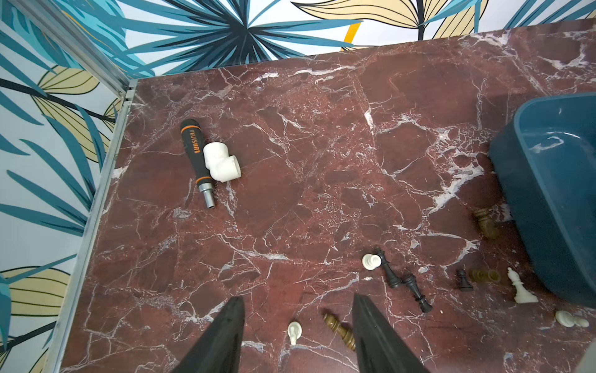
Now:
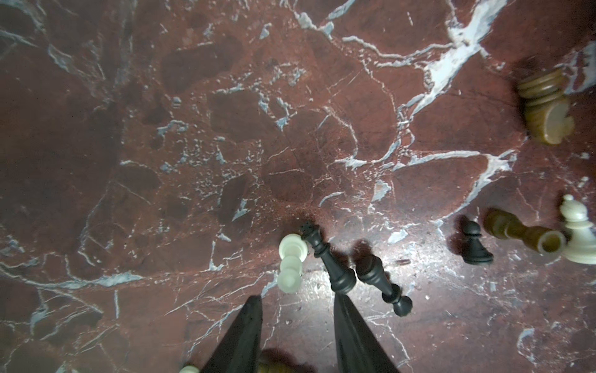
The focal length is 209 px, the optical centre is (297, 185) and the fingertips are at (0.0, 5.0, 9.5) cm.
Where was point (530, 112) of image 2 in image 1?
[480, 223]
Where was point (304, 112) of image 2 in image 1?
[381, 203]
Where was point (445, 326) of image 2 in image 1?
[454, 336]
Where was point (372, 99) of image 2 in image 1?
[410, 204]
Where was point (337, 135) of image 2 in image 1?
[394, 215]
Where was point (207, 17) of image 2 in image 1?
[347, 163]
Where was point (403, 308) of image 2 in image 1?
[426, 307]
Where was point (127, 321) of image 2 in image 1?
[271, 282]
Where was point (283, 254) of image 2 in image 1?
[365, 263]
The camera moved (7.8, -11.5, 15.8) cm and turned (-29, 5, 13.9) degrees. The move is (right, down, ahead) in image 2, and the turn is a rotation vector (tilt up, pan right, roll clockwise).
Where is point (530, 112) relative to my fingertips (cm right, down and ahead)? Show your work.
In image 1: (480, 223)
Lens distortion: small
Corrected for the turn = (480, 223) rotated by (29, -5, -13.9) degrees = (455, 71)
Disparity in x = 455 - 530 = -75 px
Pixels from centre = 455 - 297 = 158 px
Depth = (focal length * move right - pixels from centre * move ahead) / disparity = (209 * 7.8 - 158 * 15.8) / (-75) = (1630.2 - 2496.4) / (-75) = -866.2 / (-75) = 11.5 cm
Right of the camera: about 12.9 cm
Down from the camera: about -3.8 cm
Offset = (right, down, depth) - fingertips = (12.9, -3.8, 11.5) - (0.0, 5.0, 9.5) = (12.9, -8.8, 2.0) cm
Would closing now pinch that exact spot? no
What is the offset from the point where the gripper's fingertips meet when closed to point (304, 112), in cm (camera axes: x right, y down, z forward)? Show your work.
In image 1: (381, 203)
Lens distortion: small
Corrected for the turn = (381, 203) rotated by (29, -5, -13.9) degrees = (357, 72)
Disparity in x = 357 - 304 = 53 px
Pixels from centre = 357 - 297 = 60 px
Depth = (focal length * move right - pixels from centre * move ahead) / disparity = (209 * 7.8 - 60 * 15.8) / 53 = (1630.2 - 948) / 53 = 682.2 / 53 = 12.9 cm
Right of the camera: about 0.5 cm
Down from the camera: about -4.2 cm
Offset = (right, down, depth) - fingertips = (0.5, -4.2, 12.9) - (0.0, 5.0, 9.5) = (0.5, -9.2, 3.4) cm
Would closing now pinch that exact spot? no
